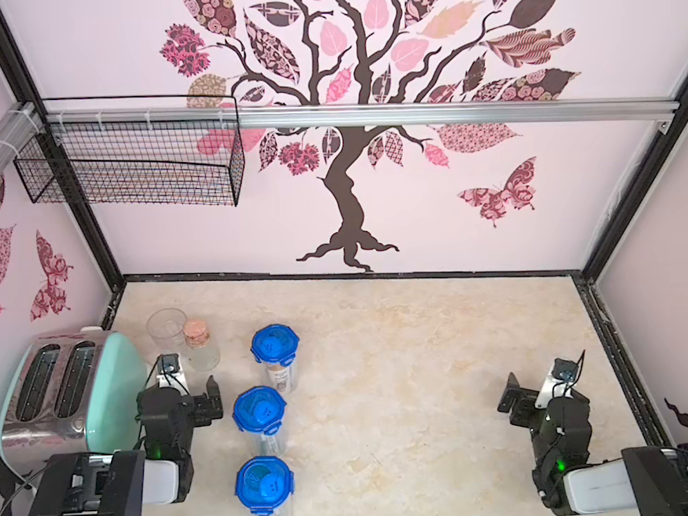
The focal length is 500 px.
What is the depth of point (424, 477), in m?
0.92
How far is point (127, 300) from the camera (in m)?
1.21
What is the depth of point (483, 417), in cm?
99.9
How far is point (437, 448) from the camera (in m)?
0.95
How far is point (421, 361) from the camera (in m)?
1.08
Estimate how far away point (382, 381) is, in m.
1.06
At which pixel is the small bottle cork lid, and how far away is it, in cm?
(197, 332), 99.1 cm
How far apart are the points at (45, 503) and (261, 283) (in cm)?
81.0
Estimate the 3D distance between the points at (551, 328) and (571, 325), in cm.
5.1
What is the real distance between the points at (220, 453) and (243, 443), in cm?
5.2
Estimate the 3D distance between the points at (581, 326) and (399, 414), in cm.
48.8
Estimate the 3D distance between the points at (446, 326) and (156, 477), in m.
0.73
